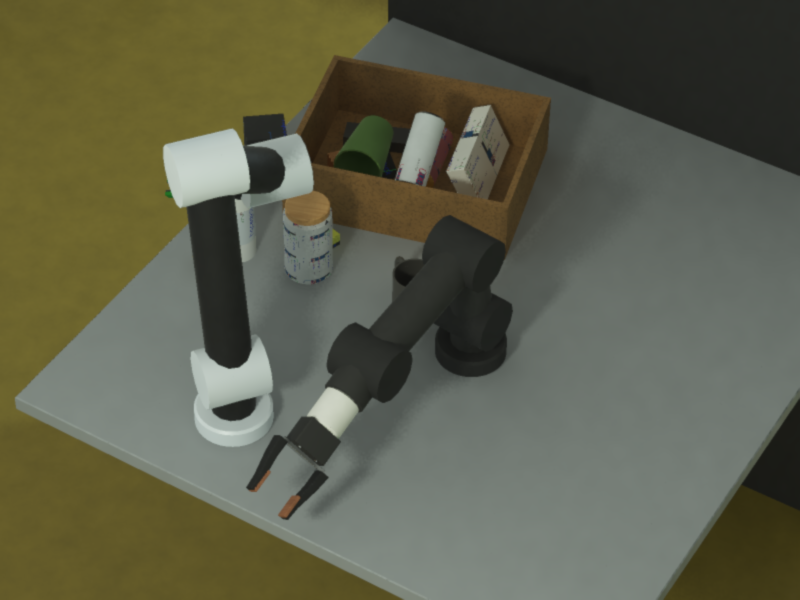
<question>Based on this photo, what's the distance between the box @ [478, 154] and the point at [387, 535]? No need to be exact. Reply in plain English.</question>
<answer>In the real scene, the box @ [478, 154] and the point at [387, 535] are separated by 3 feet, point to point.</answer>
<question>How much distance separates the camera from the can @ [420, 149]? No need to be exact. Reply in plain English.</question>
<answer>The camera is separated from the can @ [420, 149] by 13 feet.</answer>
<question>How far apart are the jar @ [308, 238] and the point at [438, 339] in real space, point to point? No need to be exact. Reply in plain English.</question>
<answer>The segment joining the jar @ [308, 238] and the point at [438, 339] has a length of 1 foot.</answer>
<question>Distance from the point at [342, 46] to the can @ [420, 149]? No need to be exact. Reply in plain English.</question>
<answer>Taking depth into account, the can @ [420, 149] and the point at [342, 46] are 6 feet apart.</answer>
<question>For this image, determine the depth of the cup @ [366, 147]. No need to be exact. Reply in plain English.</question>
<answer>Along the camera's viewing axis, the cup @ [366, 147] is 14 feet out.</answer>
